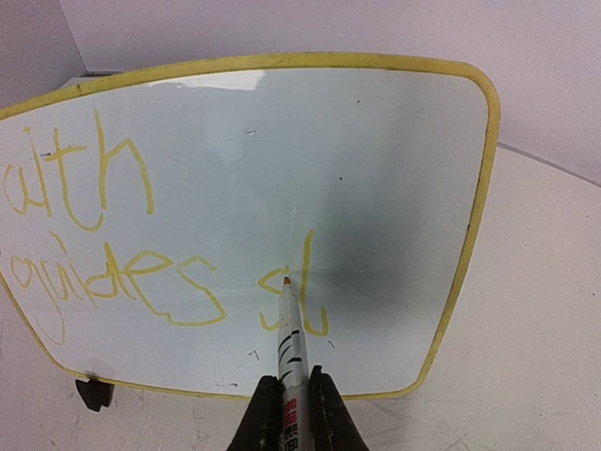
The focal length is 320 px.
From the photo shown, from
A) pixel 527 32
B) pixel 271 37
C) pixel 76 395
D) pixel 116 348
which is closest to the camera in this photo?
pixel 116 348

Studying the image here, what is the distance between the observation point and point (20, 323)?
0.843 feet

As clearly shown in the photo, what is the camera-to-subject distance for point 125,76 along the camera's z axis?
0.12m

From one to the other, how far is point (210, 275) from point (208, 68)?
101mm

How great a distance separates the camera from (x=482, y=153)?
125mm

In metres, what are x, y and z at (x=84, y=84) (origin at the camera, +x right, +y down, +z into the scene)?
(-0.095, -0.065, 0.117)

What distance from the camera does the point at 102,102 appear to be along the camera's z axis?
12.2 centimetres

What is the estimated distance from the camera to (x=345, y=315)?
0.570 ft

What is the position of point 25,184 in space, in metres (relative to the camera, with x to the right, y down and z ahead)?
(-0.154, -0.024, 0.141)

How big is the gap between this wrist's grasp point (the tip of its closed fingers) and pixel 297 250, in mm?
72

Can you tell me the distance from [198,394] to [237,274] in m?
0.12

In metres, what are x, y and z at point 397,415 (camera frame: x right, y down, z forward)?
(0.081, 0.149, 0.216)

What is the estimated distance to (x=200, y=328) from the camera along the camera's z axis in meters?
0.18

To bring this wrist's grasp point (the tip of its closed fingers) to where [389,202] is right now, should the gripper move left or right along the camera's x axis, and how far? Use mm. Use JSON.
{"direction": "right", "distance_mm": 40}

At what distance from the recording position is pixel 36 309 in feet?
0.63

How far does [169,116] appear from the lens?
12.6 cm

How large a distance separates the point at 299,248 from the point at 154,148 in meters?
0.08

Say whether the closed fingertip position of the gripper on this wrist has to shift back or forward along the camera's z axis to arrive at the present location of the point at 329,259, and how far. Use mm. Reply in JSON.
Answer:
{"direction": "forward", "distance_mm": 62}

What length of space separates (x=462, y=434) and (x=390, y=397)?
72mm

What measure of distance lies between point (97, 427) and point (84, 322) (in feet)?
0.36

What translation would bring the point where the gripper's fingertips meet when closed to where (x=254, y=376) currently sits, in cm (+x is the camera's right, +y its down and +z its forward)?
(-2.9, 5.0, 10.7)

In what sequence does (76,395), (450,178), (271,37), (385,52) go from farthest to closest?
(271,37) > (385,52) > (76,395) > (450,178)

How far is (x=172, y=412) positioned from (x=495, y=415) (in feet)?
0.88

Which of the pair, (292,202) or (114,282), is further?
(114,282)

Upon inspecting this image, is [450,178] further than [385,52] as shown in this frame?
No

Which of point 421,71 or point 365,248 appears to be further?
point 365,248

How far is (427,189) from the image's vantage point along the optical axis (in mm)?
136
